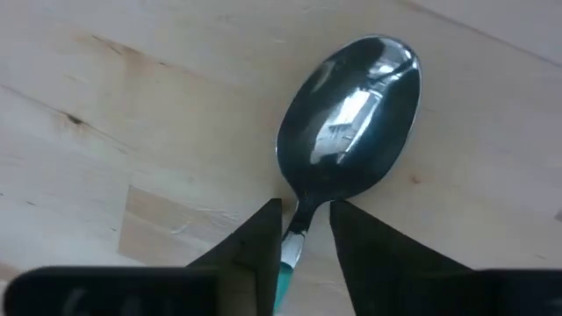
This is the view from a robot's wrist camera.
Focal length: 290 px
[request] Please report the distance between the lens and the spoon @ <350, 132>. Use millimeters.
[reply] 91
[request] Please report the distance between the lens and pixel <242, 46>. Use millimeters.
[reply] 90
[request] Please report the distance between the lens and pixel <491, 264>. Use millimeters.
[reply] 111
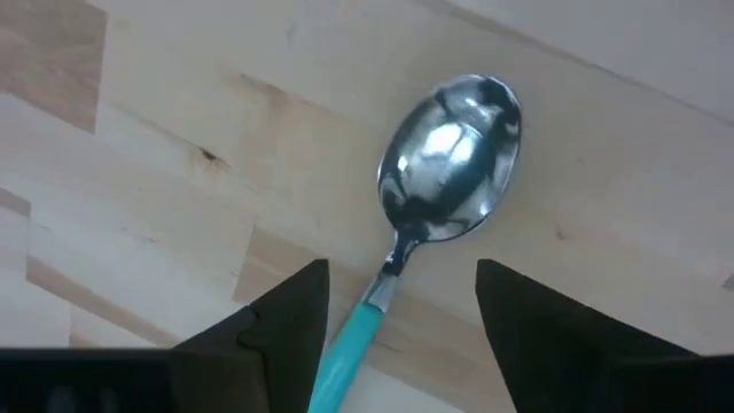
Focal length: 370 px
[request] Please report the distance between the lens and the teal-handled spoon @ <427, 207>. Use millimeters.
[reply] 116
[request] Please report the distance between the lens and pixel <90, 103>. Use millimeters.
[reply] 141
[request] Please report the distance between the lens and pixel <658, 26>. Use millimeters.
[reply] 101
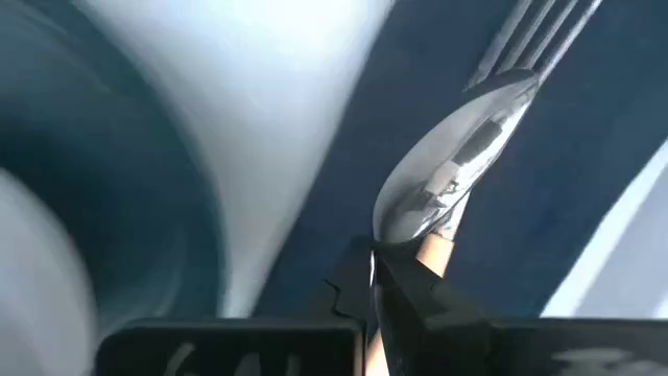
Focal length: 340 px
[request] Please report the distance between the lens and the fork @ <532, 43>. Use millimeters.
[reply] 125
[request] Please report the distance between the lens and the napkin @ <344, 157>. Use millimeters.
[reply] 137
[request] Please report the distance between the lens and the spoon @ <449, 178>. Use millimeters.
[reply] 104
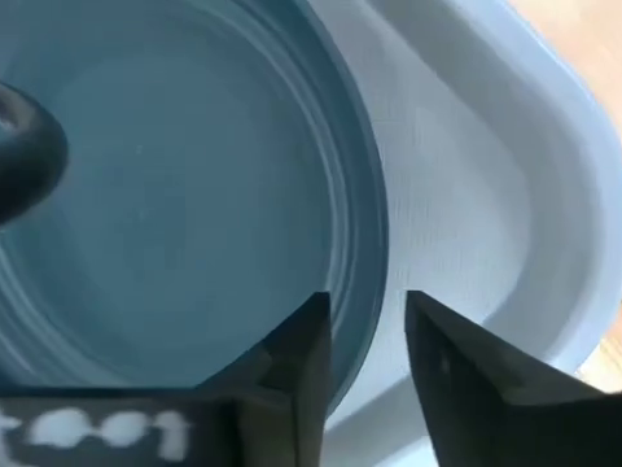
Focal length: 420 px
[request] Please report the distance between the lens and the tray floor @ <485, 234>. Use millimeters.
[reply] 130
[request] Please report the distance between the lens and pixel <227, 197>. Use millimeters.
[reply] 154
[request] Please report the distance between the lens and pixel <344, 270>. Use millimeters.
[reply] 144
